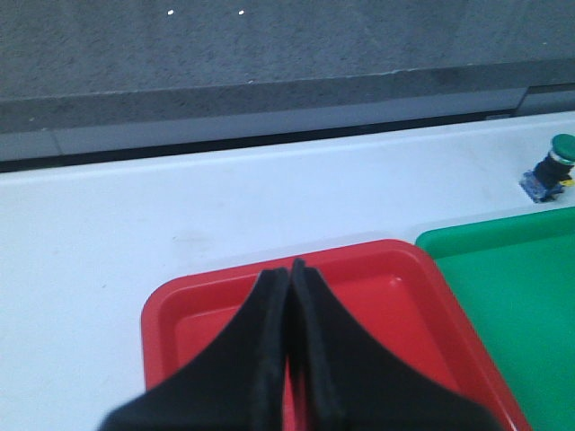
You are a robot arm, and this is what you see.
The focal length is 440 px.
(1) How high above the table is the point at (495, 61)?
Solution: 97 millimetres
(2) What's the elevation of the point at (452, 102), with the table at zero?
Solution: 35 millimetres
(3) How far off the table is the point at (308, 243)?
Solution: 0 millimetres
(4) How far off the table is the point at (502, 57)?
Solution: 98 millimetres
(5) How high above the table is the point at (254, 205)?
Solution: 0 millimetres
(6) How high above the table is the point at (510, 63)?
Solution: 95 millimetres
